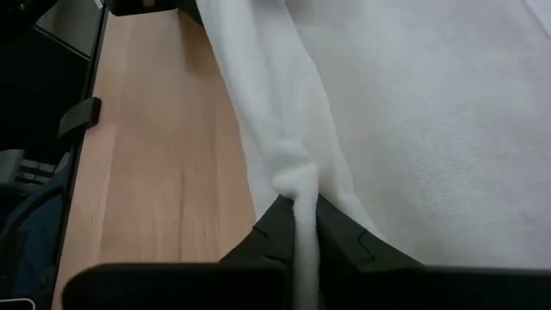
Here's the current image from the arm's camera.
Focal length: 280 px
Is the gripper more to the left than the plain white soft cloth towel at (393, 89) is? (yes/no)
yes

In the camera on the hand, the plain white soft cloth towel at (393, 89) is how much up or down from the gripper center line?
Nudge it 0.042 m up.

